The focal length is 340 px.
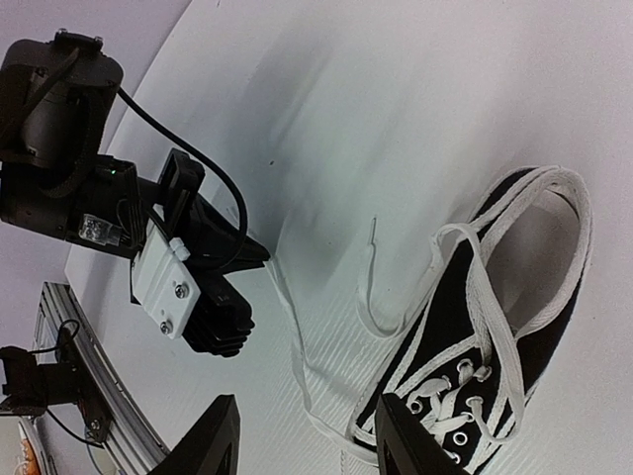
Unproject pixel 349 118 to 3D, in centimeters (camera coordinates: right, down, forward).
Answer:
(3.3, -9.8, 26.7)

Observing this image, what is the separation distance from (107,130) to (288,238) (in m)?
0.40

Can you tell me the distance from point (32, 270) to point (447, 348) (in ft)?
2.07

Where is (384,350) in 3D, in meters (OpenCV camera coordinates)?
(0.052, 0.079, 0.226)

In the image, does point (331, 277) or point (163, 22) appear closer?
point (331, 277)

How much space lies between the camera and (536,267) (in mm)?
180

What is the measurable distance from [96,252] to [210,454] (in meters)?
0.48

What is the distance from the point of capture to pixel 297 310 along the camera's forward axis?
26.4cm

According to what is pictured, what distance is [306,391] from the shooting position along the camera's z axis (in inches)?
9.66

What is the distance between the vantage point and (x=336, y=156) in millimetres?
267

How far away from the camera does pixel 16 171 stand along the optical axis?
141 millimetres

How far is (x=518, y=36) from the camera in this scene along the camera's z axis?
0.665 feet

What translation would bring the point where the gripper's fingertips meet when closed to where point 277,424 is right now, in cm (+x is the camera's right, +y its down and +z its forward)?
(-2.6, 10.4, 16.3)

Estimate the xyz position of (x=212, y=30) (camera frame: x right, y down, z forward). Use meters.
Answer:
(-0.132, -0.282, 0.390)

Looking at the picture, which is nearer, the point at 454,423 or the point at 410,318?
the point at 454,423

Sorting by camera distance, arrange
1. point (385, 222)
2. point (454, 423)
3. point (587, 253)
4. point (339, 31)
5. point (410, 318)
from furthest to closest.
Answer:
1. point (339, 31)
2. point (385, 222)
3. point (410, 318)
4. point (454, 423)
5. point (587, 253)

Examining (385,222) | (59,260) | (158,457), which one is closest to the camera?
(385,222)

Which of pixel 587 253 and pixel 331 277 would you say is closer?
pixel 587 253

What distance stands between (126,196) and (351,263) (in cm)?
16.2

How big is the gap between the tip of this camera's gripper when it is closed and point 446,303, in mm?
103

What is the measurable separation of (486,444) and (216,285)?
16.5 cm

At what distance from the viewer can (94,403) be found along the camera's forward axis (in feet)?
1.21

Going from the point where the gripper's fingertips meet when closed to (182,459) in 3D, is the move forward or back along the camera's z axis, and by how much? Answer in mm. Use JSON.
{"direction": "back", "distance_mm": 34}

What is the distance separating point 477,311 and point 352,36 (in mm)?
264

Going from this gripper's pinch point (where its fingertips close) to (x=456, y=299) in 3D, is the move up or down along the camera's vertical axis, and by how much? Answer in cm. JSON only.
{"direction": "up", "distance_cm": 2.1}

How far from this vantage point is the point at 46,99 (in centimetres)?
12.0

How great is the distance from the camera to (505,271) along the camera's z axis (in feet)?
0.62
